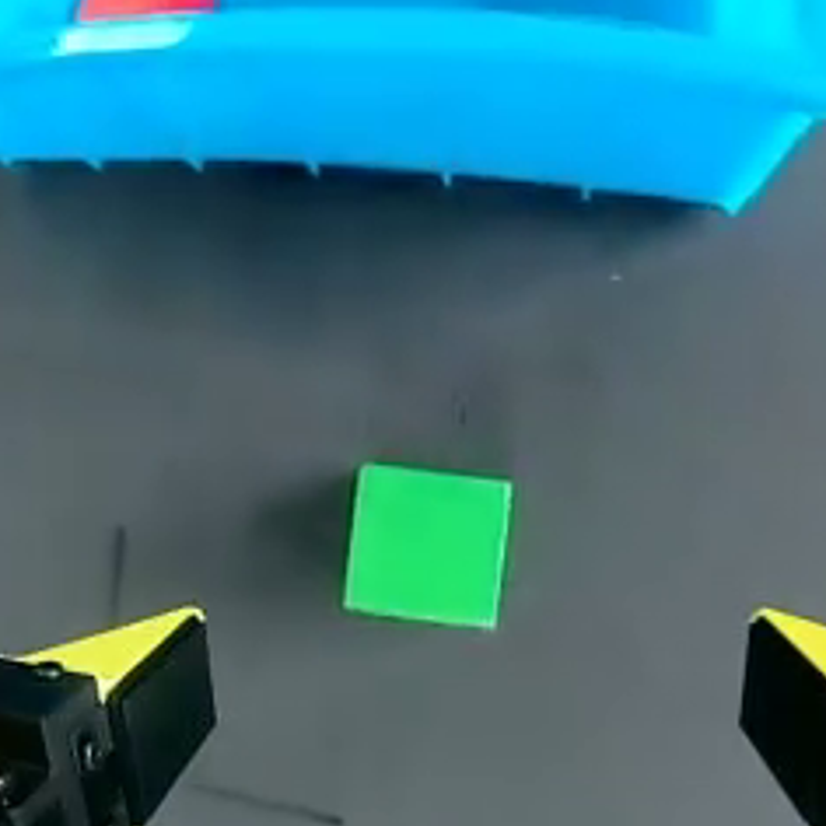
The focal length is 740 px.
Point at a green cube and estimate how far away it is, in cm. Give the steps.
Pixel: (425, 540)
Edge pixels: (347, 537), (504, 555)
Size in the image = √((504 − 347)² + (555 − 537)²) = 158 px
Real size ≈ 3.1 cm
Depth = focal length × real size ÷ size in the image = 740 × 3.1 ÷ 158 = 14.5 cm
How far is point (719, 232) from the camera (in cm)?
17.8
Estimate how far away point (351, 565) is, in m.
0.14
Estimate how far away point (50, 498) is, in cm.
17.2
